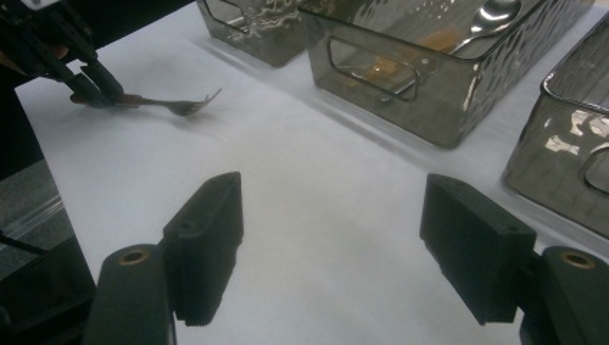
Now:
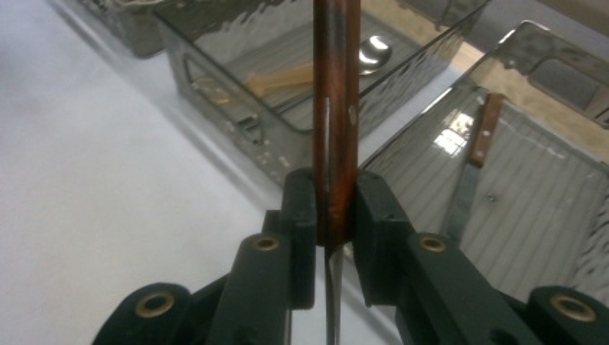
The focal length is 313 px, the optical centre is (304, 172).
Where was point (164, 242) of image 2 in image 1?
[336, 202]
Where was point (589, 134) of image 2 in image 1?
out of view
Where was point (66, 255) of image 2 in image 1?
[257, 219]
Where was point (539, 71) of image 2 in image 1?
out of view
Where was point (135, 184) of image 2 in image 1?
[299, 160]
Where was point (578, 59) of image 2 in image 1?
out of view
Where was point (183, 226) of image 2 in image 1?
[349, 188]
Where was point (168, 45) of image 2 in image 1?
[311, 37]
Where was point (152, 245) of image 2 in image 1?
[326, 205]
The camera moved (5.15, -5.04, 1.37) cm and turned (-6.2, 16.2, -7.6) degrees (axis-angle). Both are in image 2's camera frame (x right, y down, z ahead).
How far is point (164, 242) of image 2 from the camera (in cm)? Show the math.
Match in image 1: (336, 202)
Lens distortion: small
Corrected for the turn = (336, 202) rotated by (6.2, -16.2, 7.6) degrees = (245, 166)
Parallax in x = 245 − 164 = 81 px
Pixels from centre = 245 − 304 = -59 px
Depth = (focal length × move right − pixels from centre × move ahead) ÷ parallax = (313 × 5.15 − (-59) × 1.37) ÷ 81 = (1611.95 − (-80.83)) ÷ 81 = 1692.78 ÷ 81 = 20.9 cm
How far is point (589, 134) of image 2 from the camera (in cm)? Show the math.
Match in image 1: out of view, so can't triangulate
Depth by eye ≈ 29.3 cm
